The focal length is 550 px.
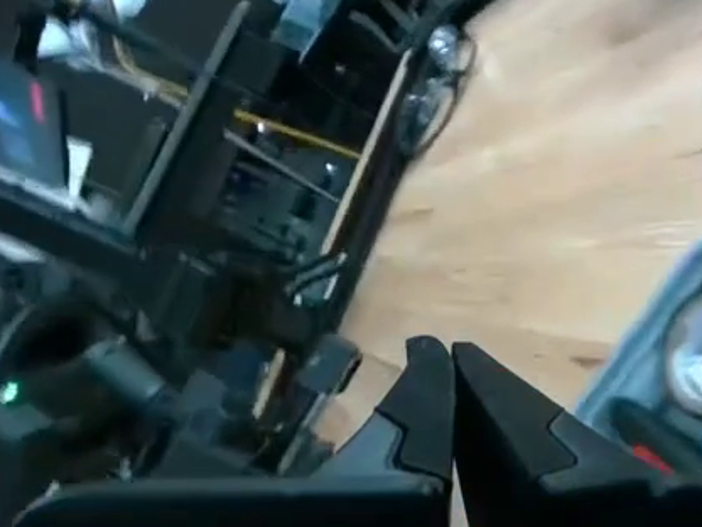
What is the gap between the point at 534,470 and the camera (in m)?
0.058

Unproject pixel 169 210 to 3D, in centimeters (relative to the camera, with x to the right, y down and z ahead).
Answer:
(-28.2, -8.3, 89.6)

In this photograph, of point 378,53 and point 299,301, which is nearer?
point 299,301

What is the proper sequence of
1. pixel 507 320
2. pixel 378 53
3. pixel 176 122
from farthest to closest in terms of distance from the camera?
1. pixel 378 53
2. pixel 176 122
3. pixel 507 320

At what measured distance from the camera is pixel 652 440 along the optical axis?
0.161 metres

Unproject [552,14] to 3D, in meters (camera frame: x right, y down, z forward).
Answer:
(0.152, -0.187, 0.402)

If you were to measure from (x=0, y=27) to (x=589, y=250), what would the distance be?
3.149m

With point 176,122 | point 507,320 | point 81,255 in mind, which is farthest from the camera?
point 176,122

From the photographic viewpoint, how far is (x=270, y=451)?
0.942 ft

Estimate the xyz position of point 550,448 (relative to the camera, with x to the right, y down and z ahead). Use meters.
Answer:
(0.024, 0.022, 0.062)

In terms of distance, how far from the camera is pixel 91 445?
0.273 metres

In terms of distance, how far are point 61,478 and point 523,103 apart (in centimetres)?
35.3

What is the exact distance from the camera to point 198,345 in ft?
1.634

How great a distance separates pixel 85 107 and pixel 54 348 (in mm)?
2442

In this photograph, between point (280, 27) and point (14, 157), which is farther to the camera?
point (280, 27)

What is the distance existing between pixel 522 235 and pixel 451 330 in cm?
7.4

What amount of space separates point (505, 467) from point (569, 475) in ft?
0.037

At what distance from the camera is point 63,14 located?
1.222m

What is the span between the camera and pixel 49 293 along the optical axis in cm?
31.9

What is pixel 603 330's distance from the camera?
22.6 centimetres

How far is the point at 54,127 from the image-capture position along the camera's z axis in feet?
3.353

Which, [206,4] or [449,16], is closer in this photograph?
[449,16]

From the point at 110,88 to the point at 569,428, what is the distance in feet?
8.472
